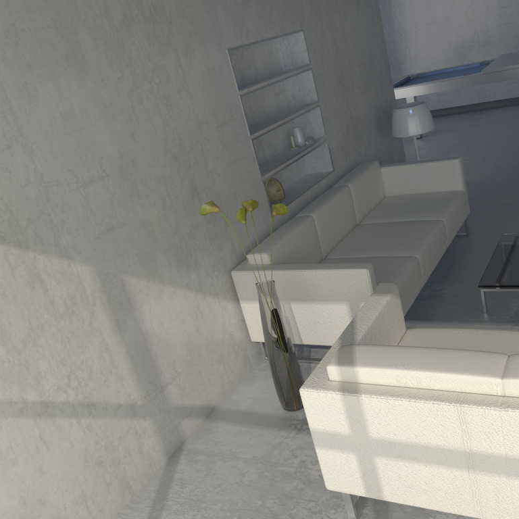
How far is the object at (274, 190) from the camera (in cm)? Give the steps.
Edge pixels: (273, 177), (273, 204)
Real span ≈ 17.1 cm
Span in pixels = 204 - 177 = 27 px
Focal length ≈ 600 px
Depth = focal length * real span / span in pixels = 600 * 17.1 / 27 = 380.0 cm
